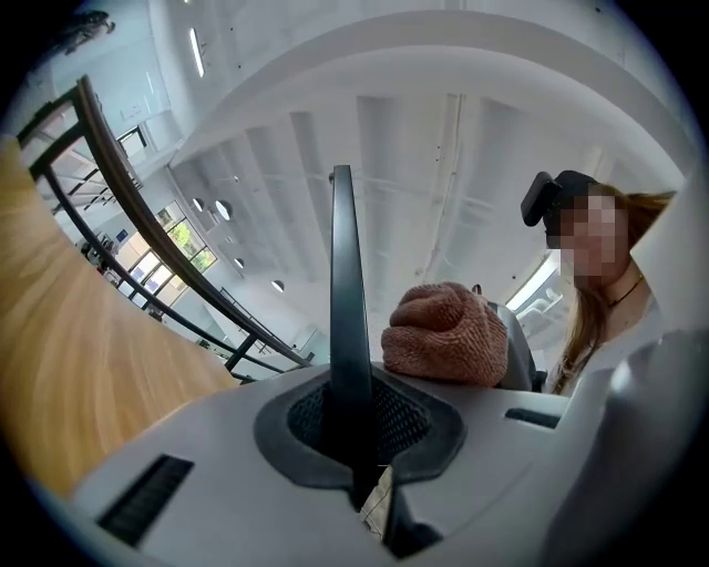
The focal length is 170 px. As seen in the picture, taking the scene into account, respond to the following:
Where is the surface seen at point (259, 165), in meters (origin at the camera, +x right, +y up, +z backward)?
(-2.294, 2.905, -3.360)

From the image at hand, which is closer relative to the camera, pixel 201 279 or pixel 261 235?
pixel 201 279

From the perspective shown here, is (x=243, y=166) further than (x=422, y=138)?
Yes

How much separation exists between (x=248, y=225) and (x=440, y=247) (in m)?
5.787

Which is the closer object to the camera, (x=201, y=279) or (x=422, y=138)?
(x=201, y=279)

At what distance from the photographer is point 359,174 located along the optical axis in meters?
2.524

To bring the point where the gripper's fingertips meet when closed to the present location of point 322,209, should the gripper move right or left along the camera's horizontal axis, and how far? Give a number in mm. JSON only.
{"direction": "left", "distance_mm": 679}

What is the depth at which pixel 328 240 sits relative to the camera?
14.044 feet

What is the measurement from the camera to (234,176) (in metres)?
3.830

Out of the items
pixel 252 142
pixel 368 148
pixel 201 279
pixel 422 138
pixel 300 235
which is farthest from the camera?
pixel 300 235

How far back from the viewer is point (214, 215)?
4.784 metres

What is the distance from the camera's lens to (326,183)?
302.7cm

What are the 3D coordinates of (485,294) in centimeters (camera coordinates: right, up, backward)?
(253.3, -21.8, -271.5)

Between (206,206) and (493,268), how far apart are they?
8.172 meters

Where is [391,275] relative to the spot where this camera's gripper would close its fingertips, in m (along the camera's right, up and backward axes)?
(0.926, 0.232, -3.856)

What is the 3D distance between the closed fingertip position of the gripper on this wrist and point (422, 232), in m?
2.958

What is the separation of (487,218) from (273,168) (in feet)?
14.537

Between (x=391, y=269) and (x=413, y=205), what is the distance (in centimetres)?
167.7

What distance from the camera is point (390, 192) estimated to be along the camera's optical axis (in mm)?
2472

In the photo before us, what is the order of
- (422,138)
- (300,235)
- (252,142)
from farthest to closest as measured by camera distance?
1. (300,235)
2. (252,142)
3. (422,138)

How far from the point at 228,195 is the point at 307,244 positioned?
3229 millimetres

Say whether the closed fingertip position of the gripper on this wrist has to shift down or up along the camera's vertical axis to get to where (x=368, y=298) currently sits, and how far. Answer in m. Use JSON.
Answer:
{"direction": "down", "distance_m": 0.464}

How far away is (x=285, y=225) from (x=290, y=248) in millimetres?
866

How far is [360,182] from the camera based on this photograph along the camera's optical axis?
2615 millimetres

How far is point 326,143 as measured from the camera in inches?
93.65

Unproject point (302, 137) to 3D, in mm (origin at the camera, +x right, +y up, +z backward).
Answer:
(-910, 2665, -2462)

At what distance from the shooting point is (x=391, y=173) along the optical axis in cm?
223.5
